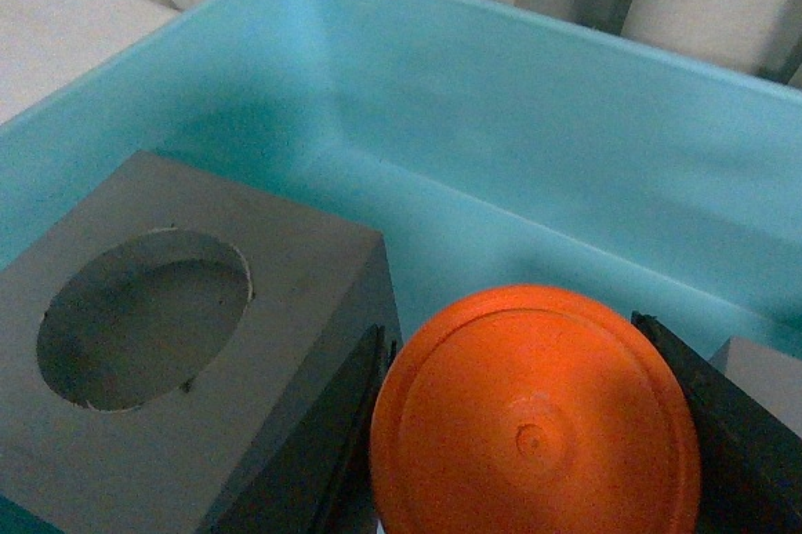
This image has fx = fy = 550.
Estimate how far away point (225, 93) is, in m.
0.23
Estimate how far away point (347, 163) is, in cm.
29.8
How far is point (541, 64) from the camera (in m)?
0.21
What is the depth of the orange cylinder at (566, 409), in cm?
7.7
